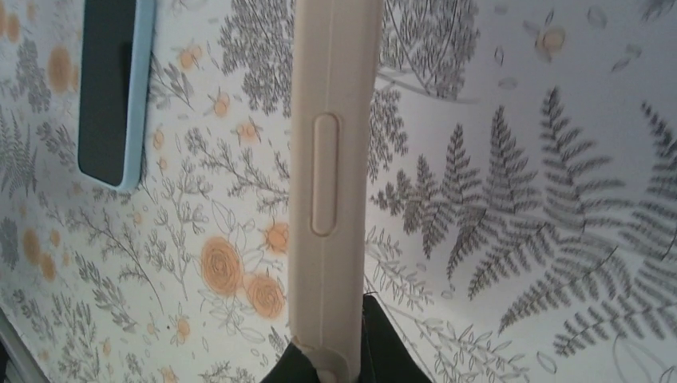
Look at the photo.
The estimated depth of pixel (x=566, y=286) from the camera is 5.3 inches.
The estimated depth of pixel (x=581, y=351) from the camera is 5.3 inches.
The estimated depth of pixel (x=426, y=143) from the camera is 6.2 inches.
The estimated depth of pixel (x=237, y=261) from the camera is 8.7 inches.
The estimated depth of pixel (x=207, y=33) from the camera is 8.7 inches.
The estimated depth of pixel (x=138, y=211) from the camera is 10.6 inches.
